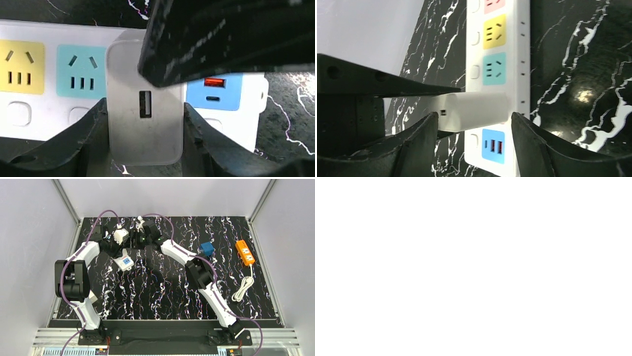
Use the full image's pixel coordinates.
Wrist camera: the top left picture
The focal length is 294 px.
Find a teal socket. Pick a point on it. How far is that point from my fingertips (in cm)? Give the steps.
Where the fingertips would meet: pixel (148, 109), depth: about 14.9 cm
Teal socket: pixel (82, 70), depth: about 18.6 cm
Ahead = object depth - fingertip depth = 18.6 - 14.9 = 3.7 cm
Right of the fingertips: about -4.2 cm
Down from the fingertips: about -2.0 cm
Total distance = sqrt(ahead^2 + right^2 + down^2) = sqrt(3.7^2 + (-4.2)^2 + (-2.0)^2) = 5.9 cm
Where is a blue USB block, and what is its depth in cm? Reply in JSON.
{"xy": [222, 93], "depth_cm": 18.3}
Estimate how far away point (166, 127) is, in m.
0.12
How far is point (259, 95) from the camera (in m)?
0.18
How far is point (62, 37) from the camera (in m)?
0.18
